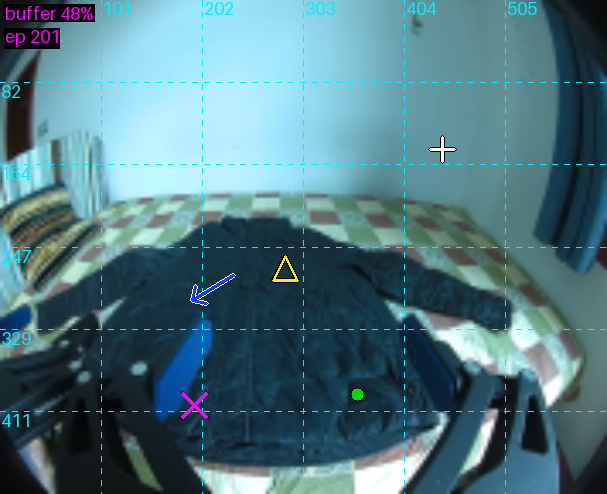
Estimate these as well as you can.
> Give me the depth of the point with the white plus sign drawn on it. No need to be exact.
It's roughly 87 centimetres from the lens.
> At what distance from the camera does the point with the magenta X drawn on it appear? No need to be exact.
Around 24 centimetres.
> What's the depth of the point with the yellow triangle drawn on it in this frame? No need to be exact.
Roughly 52 centimetres.
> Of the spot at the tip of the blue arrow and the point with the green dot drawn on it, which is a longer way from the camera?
The spot at the tip of the blue arrow is further away.
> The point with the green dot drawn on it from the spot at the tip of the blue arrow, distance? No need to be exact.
Around 34 centimetres, point to point.
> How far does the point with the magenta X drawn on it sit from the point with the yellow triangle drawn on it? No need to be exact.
About 35 centimetres.
